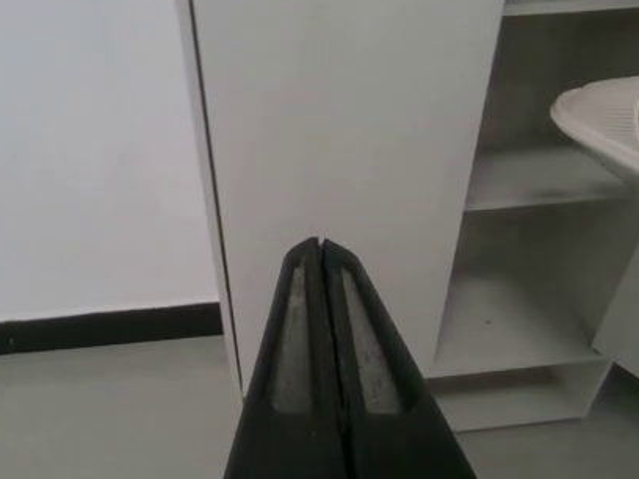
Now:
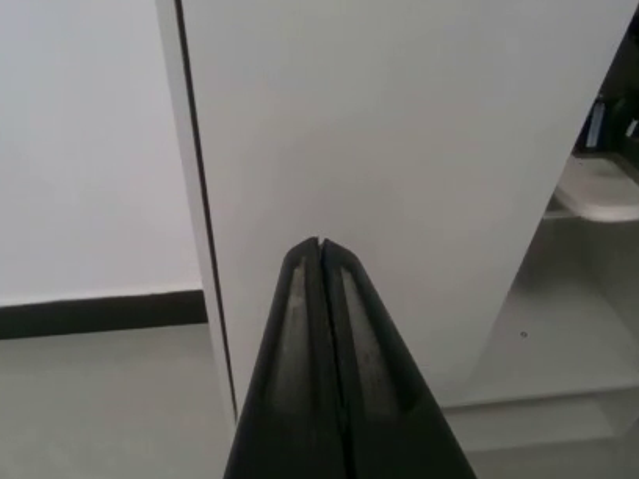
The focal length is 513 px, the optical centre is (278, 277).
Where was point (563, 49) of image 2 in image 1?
[453, 70]
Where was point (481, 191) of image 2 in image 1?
[416, 174]
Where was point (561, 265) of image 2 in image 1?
[516, 268]
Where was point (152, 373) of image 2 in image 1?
[171, 373]
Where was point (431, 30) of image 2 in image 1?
[364, 60]
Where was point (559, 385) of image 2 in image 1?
[516, 359]
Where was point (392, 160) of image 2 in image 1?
[349, 150]
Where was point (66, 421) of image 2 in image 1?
[97, 414]
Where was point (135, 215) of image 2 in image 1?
[159, 234]
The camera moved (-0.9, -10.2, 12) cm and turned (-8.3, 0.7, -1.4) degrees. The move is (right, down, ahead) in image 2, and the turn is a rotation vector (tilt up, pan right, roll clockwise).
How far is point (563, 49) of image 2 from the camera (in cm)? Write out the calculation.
Match in image 1: (453, 70)
Lens distortion: small
With the camera's turn undone = (453, 70) rotated by (8.3, -0.7, 1.4) degrees = (465, -17)
Disparity in x = 465 − 563 = -98 px
Pixels from centre = 465 − 278 = 187 px
Depth = (focal length × move right − pixels from centre × move ahead) / disparity = (513 × (-0.9) − 187 × 12) / (-98) = (-461.7 − 2244) / (-98) = -2705.7 / (-98) = 27.6 cm
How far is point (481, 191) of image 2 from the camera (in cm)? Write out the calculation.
Match in image 1: (416, 174)
Lens distortion: small
With the camera's turn undone = (416, 174) rotated by (8.3, -0.7, 1.4) degrees = (418, 98)
Disparity in y = 98 − 191 = -93 px
Pixels from centre = 98 − 277 = -179 px
Depth = (focal length × move down − pixels from centre × move ahead) / disparity = (513 × (-10.2) − (-179) × 12) / (-93) = (-5232.6 − (-2148)) / (-93) = -3084.6 / (-93) = 33.2 cm
